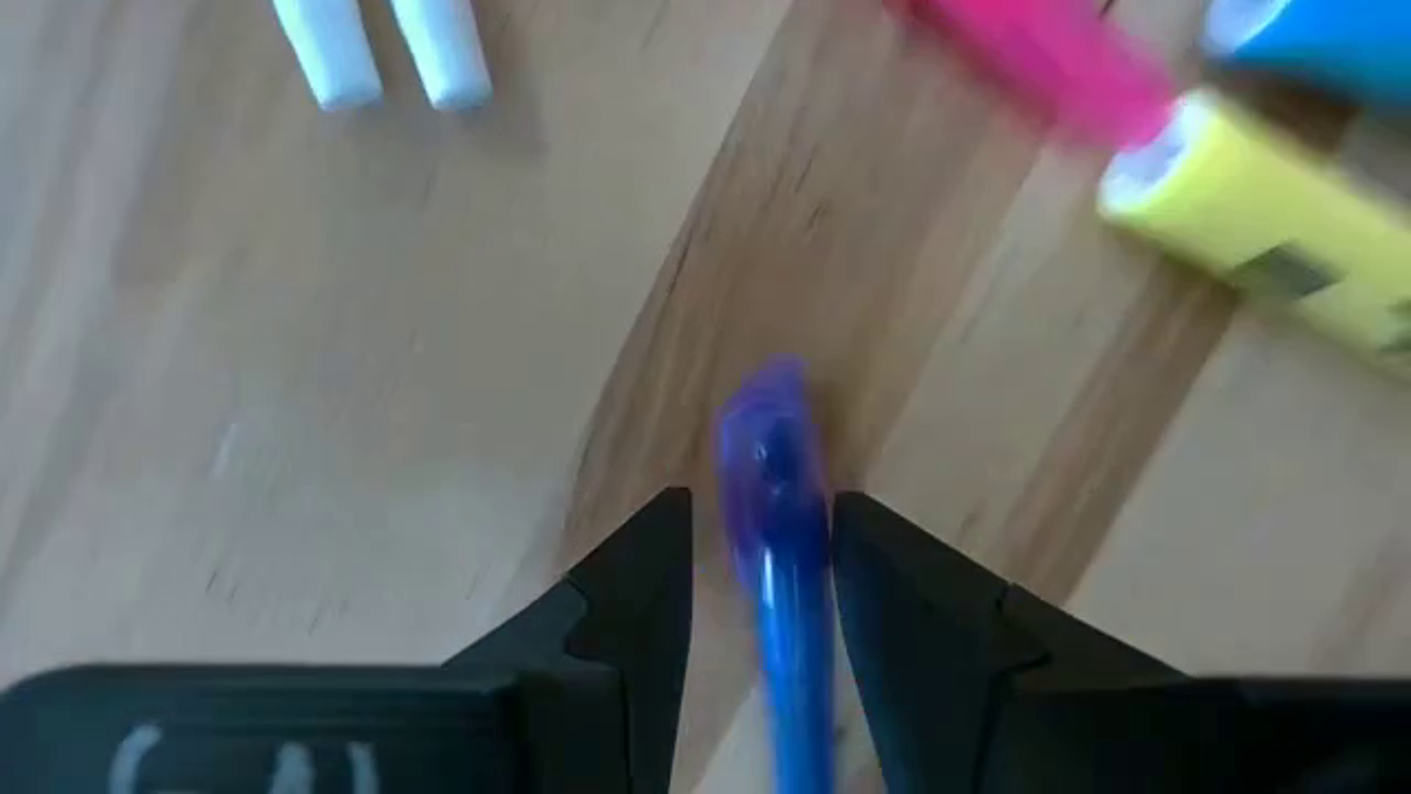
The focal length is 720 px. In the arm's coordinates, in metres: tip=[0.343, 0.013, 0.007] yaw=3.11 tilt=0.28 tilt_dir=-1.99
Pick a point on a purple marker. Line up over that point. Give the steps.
Purple marker: pixel (770, 530)
Spot straight below the gripper: (776, 529)
Offset right in the image ~ -0.001 m
Offset up in the image ~ 0.001 m
Image right, in the arm's axes = (cos(yaw), sin(yaw)) = (cos(3.11), sin(3.11)) = (-1.000, 0.032)
Image up, in the arm's axes = (-sin(yaw), cos(yaw)) = (-0.032, -1.000)
Move = offset right * image right + offset up * image up = -0.001 * (-1.000, 0.032) + 0.001 * (-0.032, -1.000) = (0.001, -0.001) m
Goal = tip + move = (0.343, 0.013) + (0.001, -0.001) = (0.344, 0.012) m
Length of the move = sqrt(0.001**2 + (-0.001)**2) = 0.001 m
Lined up before moving (within 0.02 m)? 0.001 < 0.02, so yes
